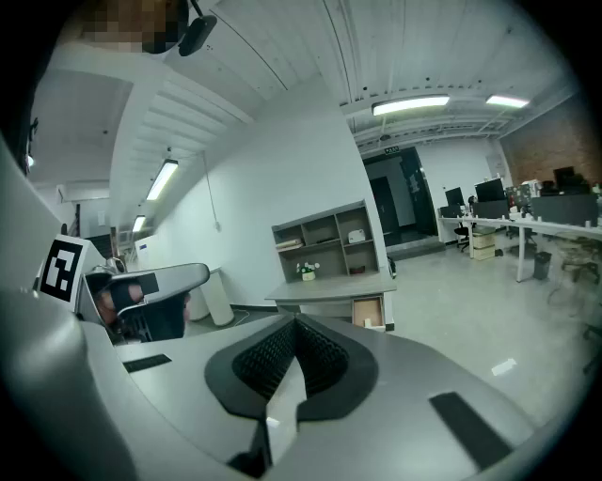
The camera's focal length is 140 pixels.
(1) Locate a grey desk with one point.
Solution: [329, 289]
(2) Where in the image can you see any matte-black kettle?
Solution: no matte-black kettle visible
